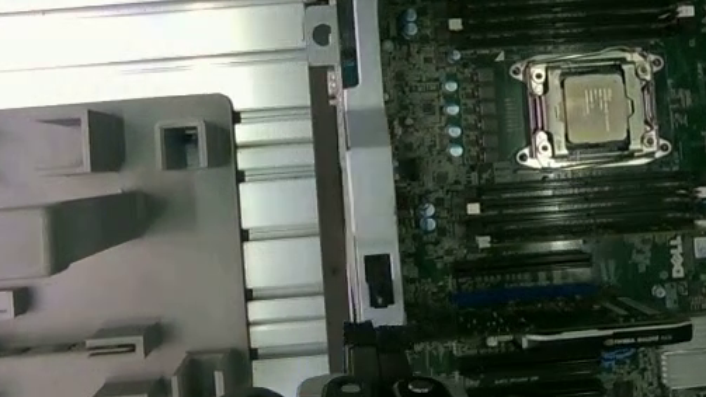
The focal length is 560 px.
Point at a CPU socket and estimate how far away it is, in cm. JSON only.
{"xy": [590, 101], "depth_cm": 35.4}
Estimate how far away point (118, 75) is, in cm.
37.4
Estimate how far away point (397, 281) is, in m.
0.206
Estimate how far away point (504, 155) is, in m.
0.358
